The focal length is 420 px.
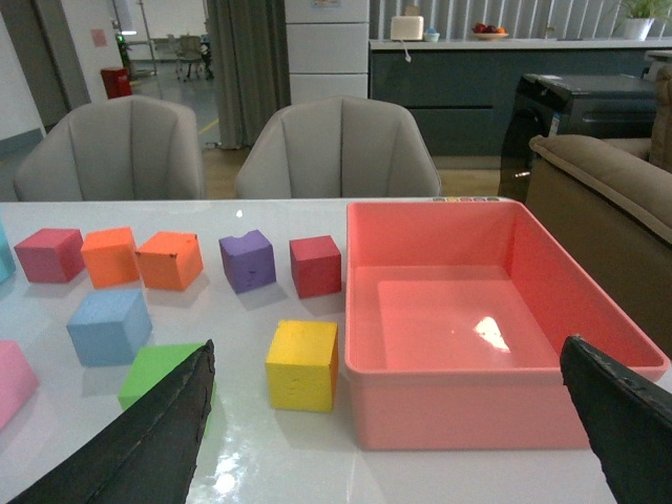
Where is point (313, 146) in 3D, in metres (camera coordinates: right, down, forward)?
(-0.059, -0.281, 1.062)

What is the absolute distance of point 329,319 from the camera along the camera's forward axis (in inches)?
21.01

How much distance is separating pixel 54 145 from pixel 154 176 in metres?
0.26

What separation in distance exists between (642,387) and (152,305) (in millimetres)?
579

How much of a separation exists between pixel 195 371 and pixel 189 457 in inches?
0.69

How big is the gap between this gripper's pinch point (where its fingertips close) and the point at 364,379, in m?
0.22

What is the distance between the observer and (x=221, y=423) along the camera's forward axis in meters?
0.40

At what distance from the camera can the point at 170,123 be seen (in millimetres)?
1031

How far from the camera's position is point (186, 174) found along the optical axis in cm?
99.7

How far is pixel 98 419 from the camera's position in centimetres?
40.4

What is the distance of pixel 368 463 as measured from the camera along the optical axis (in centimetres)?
36.0

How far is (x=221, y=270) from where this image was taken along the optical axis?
2.105 feet

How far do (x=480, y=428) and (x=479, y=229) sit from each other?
0.33 metres

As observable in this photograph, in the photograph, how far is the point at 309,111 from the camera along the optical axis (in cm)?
105.0

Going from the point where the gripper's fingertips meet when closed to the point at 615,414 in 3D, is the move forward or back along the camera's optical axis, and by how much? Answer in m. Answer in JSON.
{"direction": "back", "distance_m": 0.019}

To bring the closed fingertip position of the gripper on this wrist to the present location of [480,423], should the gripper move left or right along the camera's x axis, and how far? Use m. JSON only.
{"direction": "right", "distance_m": 0.110}

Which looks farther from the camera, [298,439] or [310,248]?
[310,248]

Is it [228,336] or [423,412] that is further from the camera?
[228,336]

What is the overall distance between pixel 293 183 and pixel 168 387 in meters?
1.02

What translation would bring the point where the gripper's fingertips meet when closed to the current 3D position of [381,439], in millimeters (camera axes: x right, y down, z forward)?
(30, 133, 254)

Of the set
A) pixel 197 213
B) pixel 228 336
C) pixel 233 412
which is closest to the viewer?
pixel 233 412

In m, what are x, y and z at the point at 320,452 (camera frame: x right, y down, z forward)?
(-0.014, 0.174, 0.371)

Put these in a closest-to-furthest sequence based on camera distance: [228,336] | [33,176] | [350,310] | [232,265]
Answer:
[350,310] → [228,336] → [232,265] → [33,176]

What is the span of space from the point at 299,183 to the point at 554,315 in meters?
0.74

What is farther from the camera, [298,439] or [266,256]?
[266,256]

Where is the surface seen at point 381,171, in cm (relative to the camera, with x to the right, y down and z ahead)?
(11.2, -21.3, 104.5)

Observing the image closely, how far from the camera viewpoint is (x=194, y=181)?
1.00 metres
